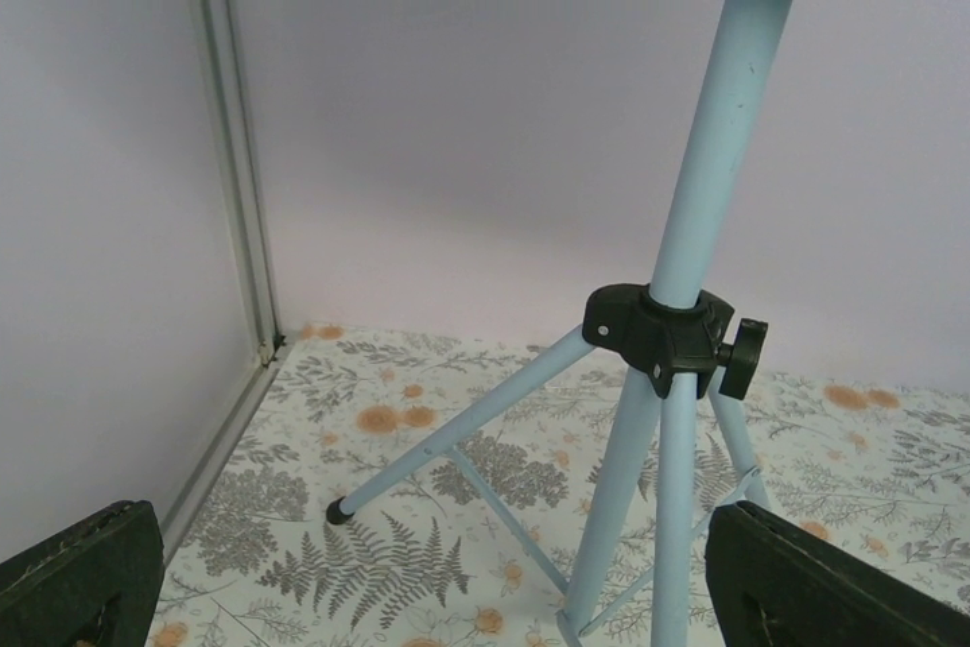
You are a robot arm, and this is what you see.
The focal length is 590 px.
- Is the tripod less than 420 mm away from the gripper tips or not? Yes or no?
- Yes.
